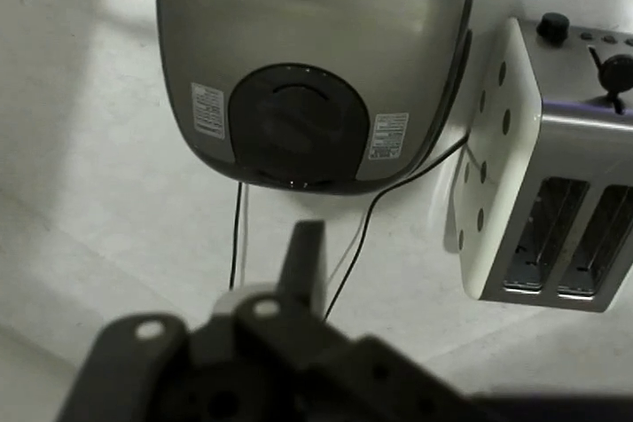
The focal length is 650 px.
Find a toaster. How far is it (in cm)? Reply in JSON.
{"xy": [585, 158], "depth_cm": 52.2}
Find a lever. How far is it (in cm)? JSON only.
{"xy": [619, 73], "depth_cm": 51.1}
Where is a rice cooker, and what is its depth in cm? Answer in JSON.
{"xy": [316, 28], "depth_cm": 43.0}
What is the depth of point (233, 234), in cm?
85.0
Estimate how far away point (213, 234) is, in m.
0.852
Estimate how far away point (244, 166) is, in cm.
51.9
